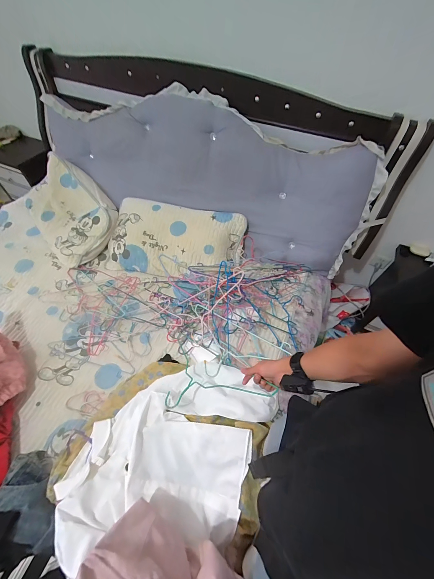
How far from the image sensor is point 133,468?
625 millimetres

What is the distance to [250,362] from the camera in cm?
83.3

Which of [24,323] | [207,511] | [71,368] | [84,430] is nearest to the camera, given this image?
[207,511]

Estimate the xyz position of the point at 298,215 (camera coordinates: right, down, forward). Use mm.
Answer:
(375, -340, 1107)

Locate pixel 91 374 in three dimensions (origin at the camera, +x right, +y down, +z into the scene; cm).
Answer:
(-45.7, 31.0, 87.9)

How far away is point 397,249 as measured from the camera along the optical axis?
4.022ft

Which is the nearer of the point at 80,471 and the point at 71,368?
the point at 80,471

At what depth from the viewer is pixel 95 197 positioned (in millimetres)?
1275

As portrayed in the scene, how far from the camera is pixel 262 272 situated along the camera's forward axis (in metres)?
1.092

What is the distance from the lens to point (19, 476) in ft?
2.074

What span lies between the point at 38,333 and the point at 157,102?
1.187 m

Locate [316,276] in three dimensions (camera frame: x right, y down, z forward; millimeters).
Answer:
(459, -59, 1115)

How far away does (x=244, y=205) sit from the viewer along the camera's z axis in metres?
1.148

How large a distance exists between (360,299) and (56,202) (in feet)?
5.877

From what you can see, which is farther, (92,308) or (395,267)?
(395,267)

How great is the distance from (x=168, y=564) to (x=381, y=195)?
1275 mm

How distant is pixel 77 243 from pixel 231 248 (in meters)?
0.723

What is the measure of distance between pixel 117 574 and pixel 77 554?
218mm

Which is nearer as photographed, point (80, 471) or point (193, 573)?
point (193, 573)

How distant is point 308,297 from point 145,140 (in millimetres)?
1112

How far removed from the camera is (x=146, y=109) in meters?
1.191

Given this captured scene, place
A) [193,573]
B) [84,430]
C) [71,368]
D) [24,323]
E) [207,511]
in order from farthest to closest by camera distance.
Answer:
[24,323] > [71,368] > [84,430] > [207,511] > [193,573]

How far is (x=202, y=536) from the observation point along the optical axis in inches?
22.61
